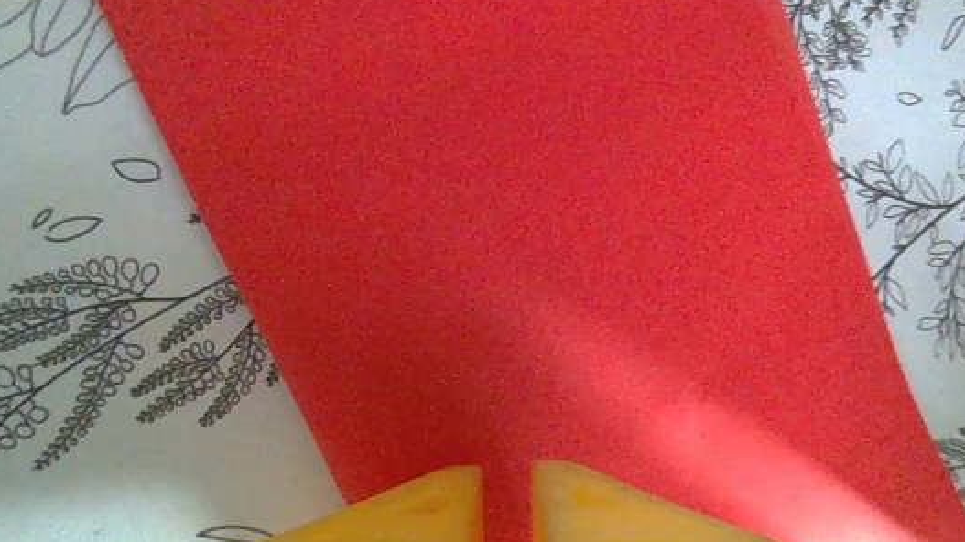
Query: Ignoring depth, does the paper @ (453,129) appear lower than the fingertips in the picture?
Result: No.
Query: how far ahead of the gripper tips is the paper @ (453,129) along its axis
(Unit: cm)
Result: Around 3.0 centimetres.
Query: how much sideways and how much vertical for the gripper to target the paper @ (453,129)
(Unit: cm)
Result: 0.8 centimetres left, then 4.1 centimetres up.
